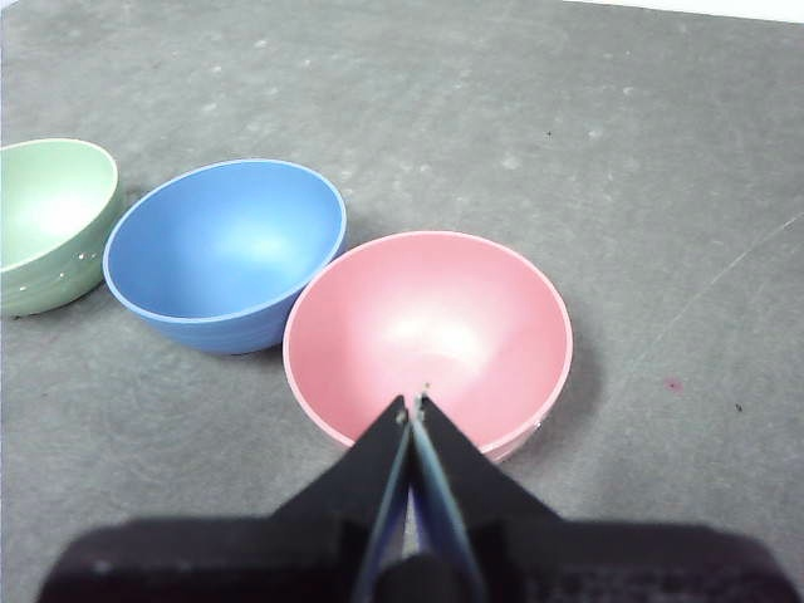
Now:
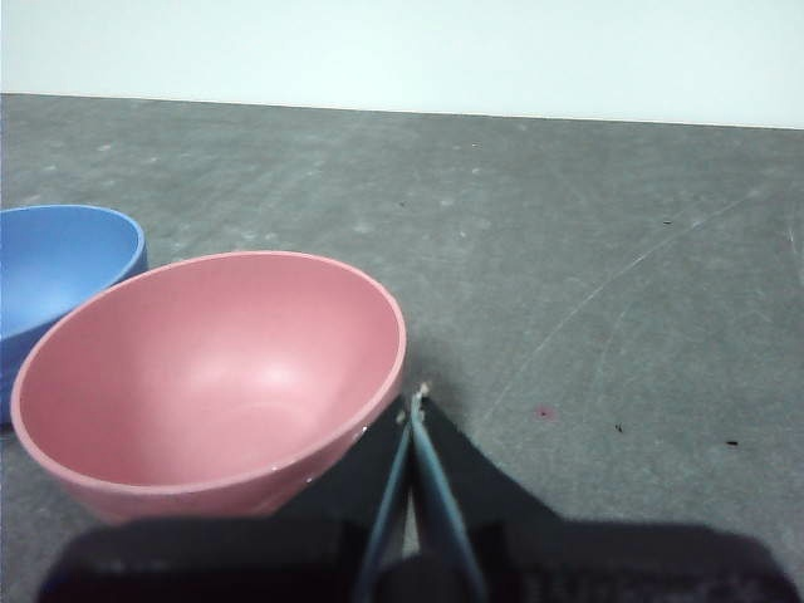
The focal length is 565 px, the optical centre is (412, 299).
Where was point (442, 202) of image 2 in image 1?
[591, 133]
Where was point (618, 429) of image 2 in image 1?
[738, 408]
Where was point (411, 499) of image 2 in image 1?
on the gripper
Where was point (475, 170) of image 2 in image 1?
[626, 89]
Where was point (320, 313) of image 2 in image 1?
[490, 287]
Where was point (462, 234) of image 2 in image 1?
[610, 176]
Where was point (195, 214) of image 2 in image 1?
[355, 136]
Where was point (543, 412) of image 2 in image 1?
[672, 384]
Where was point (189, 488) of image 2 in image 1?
hidden
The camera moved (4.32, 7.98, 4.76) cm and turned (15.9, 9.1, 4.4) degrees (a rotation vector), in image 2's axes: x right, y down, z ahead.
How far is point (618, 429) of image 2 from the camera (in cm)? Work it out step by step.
Same point in image 1: (738, 408)
Lens distortion: small
Without the rotation = (738, 408) rotated by (-15.9, -9.1, -4.4) degrees = (663, 545)
Shift in y = 545 - 429 = 116 px
Pixels from centre = 545 - 299 = 246 px
Depth = (focal length · move down - pixels from centre · move ahead) / shift = (565 · 7.98 - 246 · 4.76) / 116 = (4508.7 - 1170.96) / 116 = 3337.74 / 116 = 28.8 cm
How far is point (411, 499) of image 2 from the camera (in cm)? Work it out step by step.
Same point in image 1: it moves with the camera, so can't triangulate
Depth ≈ 12.2 cm
